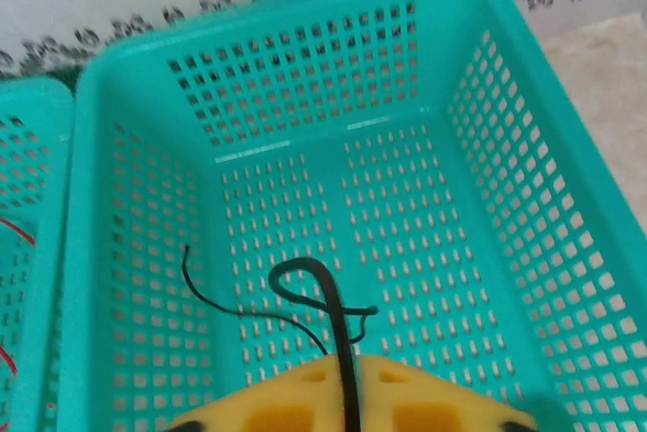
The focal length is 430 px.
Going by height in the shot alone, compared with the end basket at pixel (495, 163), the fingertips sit lower.
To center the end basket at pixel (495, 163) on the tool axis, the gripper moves 9.3 cm to the right and 2.1 cm down.
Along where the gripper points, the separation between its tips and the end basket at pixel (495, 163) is 19.6 cm.
